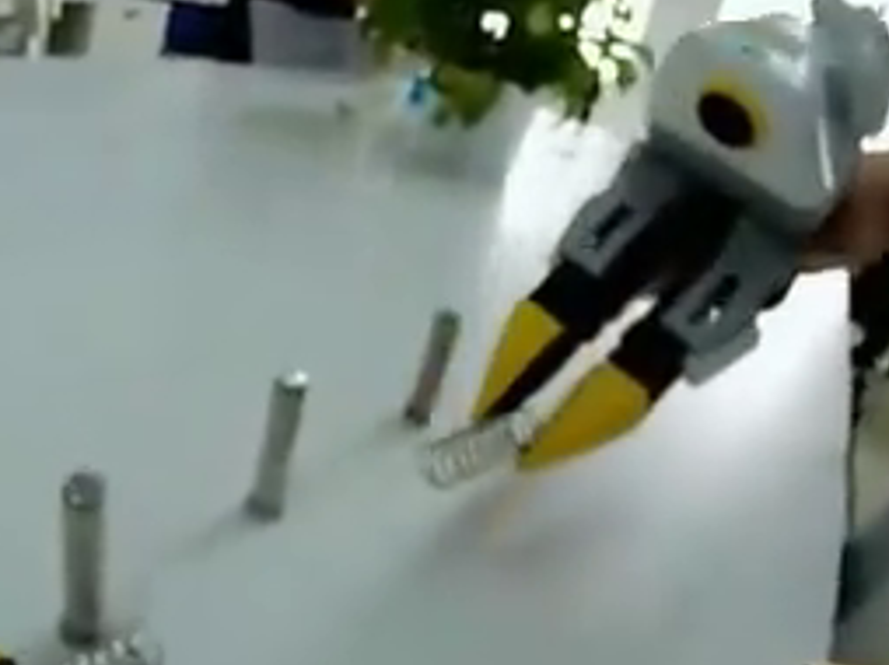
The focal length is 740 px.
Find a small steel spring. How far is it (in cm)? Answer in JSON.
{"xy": [481, 449], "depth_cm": 25.1}
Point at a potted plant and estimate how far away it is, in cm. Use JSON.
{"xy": [495, 36], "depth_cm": 85.8}
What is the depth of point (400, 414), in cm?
36.1
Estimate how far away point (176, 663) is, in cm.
19.5
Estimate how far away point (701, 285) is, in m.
0.251
